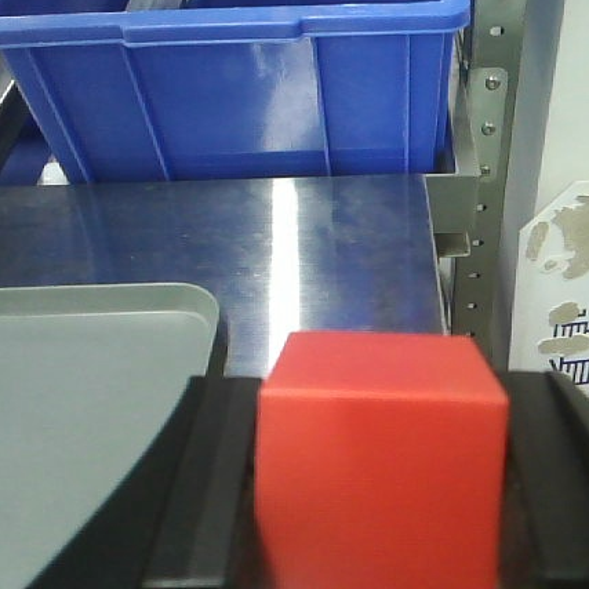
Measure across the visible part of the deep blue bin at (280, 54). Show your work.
Physical size ≈ 31.3 cm
Endpoints: (6, 54), (448, 54)
Apparent size = 448 - 6 = 442 px
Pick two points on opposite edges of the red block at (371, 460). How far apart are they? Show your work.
Physical size ≈ 3.2 cm
Endpoints: (257, 460), (502, 460)
Apparent size = 502 - 257 = 245 px
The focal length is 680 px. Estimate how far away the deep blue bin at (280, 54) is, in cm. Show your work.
Distance = focal length × physical size / apparent size = 680 × 31.3 / 442 = 48.2 cm
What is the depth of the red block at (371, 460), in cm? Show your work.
Distance = focal length × physical size / apparent size = 680 × 3.2 / 245 = 8.9 cm
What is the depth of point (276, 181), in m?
0.56
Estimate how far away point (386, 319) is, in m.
0.43
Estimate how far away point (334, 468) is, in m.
0.09
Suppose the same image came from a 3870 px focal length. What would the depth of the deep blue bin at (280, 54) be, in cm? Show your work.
Distance = focal length × physical size / apparent size = 3870 × 31.3 / 442 = 274.1 cm
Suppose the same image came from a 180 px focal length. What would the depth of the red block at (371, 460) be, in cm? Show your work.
Distance = focal length × physical size / apparent size = 180 × 3.2 / 245 = 2.4 cm
